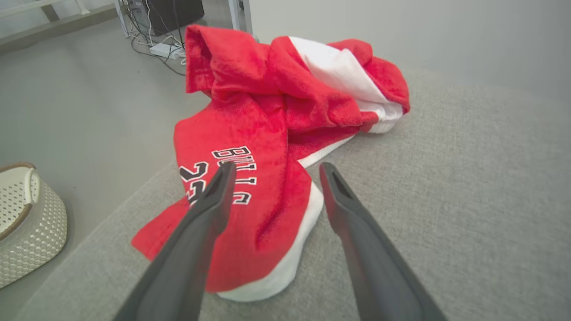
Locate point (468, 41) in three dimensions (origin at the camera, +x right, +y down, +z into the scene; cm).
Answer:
(40.4, -25.0, 45.9)

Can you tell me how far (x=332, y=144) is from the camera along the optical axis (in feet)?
0.591

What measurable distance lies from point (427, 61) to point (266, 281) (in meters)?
0.631

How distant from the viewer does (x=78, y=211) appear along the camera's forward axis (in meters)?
0.577

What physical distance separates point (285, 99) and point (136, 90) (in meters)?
1.099

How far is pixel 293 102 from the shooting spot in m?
0.172

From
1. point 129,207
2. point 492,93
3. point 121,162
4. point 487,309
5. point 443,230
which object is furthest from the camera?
point 121,162

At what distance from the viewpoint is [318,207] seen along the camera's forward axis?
13.7 centimetres

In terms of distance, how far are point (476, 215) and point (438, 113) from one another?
115mm

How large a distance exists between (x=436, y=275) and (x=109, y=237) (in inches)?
8.29

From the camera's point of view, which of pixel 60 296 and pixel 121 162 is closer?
pixel 60 296

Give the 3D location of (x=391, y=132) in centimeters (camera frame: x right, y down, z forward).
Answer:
(9.5, -1.9, 19.2)

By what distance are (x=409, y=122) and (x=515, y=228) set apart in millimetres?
110

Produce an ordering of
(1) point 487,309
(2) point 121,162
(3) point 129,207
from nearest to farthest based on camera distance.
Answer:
(1) point 487,309
(3) point 129,207
(2) point 121,162

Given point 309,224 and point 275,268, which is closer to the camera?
point 275,268

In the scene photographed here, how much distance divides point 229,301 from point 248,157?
85 millimetres

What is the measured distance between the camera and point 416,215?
13.5 centimetres

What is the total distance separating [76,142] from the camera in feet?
2.527

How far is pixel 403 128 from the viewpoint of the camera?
0.640 ft

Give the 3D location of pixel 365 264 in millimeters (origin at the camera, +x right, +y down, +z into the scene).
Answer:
(23, 31, 62)

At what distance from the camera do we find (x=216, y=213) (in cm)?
7.7

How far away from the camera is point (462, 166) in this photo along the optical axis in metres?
0.158

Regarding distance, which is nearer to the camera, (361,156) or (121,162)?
(361,156)
